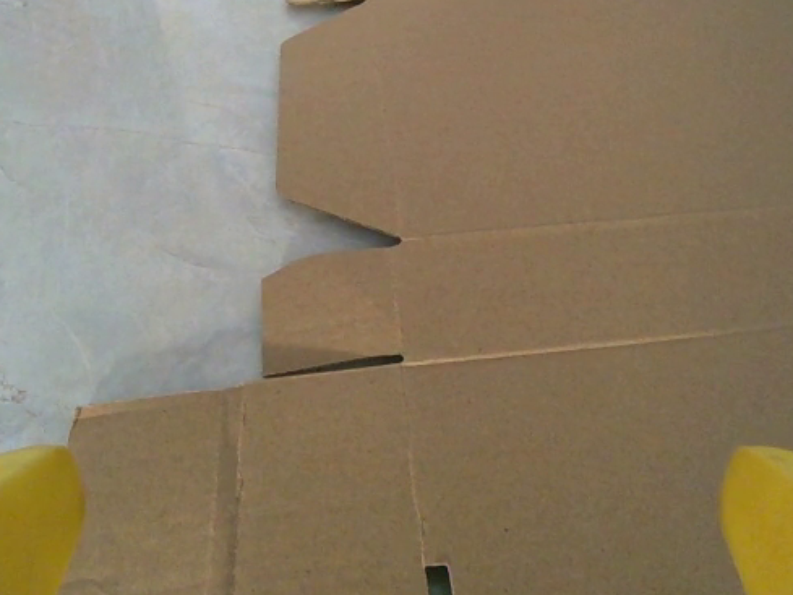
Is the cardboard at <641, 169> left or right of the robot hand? Right
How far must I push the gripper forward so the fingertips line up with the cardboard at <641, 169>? 0.144 m
